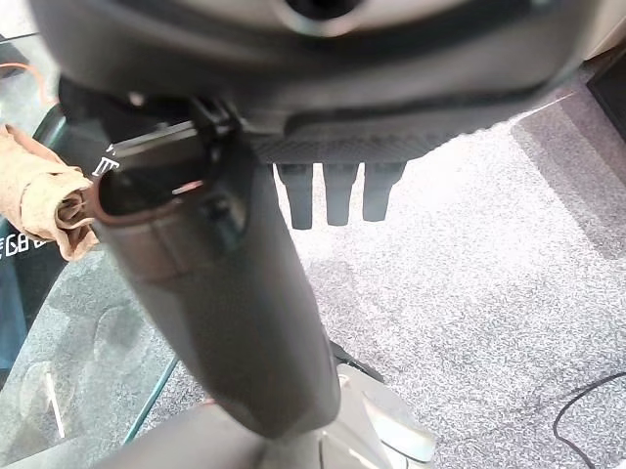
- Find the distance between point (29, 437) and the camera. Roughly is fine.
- 0.61 meters
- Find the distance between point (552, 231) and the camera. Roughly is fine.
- 0.61 meters
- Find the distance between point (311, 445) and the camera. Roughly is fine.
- 0.13 meters
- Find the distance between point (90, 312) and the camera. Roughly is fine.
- 0.66 meters
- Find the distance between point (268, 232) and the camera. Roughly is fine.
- 0.07 meters
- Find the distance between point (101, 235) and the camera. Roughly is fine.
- 0.06 meters
